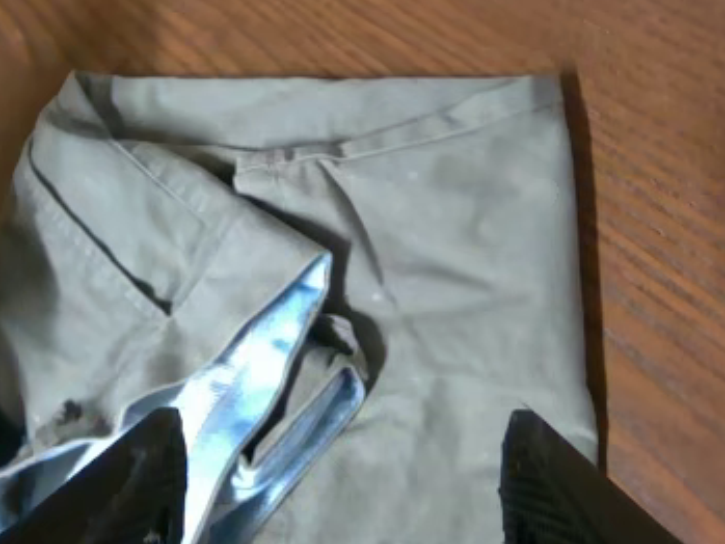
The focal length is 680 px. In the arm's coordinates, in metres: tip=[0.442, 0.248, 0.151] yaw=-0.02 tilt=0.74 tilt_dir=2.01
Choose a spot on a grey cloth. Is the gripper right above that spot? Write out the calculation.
Grey cloth: at (196, 179)
Where the gripper would land: (514, 407)
Error right in the picture ≈ -0.127 m
Error up in the picture ≈ 0.091 m
Picture right, in the arm's axes = (cos(yaw), sin(yaw)) = (cos(-0.02), sin(-0.02)) = (1.000, -0.020)
Picture up, in the arm's axes = (-sin(yaw), cos(yaw)) = (0.020, 1.000)
Move = error right · picture right + error up · picture up = -0.127 · (1.000, -0.020) + 0.091 · (0.020, 1.000) = (-0.125, 0.094) m
Goal = tip + move = (0.442, 0.248) + (-0.125, 0.094) = (0.317, 0.342) m
Length of the move = √((-0.125)² + 0.094²) = 0.156 m
Lined up (within 0.02 m)? 0.156 ≥ 0.02, so no
